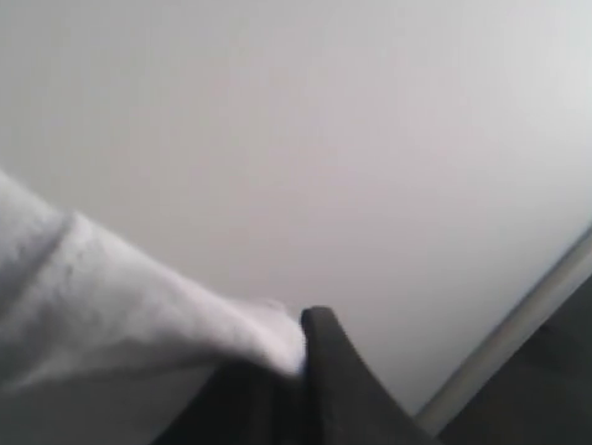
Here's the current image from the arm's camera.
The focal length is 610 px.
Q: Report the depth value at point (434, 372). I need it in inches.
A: 43 inches.
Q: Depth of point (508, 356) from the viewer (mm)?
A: 1076 millimetres.
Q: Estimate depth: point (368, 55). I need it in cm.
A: 65 centimetres.
